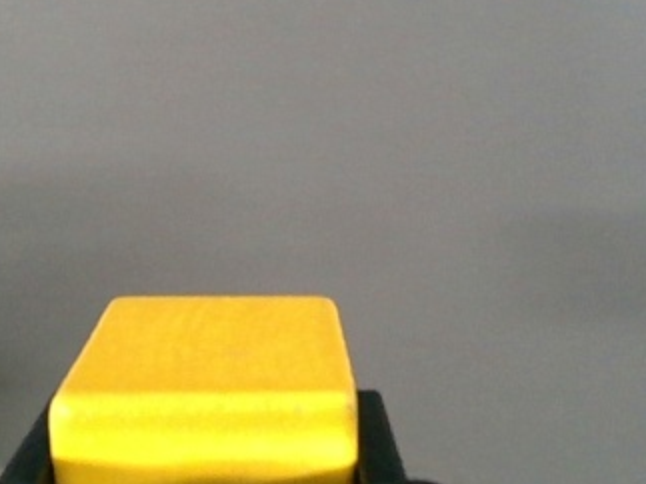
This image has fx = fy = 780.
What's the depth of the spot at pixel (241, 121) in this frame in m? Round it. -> 0.42 m
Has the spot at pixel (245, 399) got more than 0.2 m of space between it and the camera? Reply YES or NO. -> NO
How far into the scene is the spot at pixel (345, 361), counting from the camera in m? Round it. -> 0.15 m
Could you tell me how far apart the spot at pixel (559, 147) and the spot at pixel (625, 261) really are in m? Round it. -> 0.08 m
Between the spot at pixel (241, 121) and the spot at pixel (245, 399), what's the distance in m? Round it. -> 0.30 m
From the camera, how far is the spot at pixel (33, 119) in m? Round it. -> 0.42 m
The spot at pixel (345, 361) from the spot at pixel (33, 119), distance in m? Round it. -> 0.32 m
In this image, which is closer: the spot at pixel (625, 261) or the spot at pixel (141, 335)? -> The spot at pixel (141, 335)
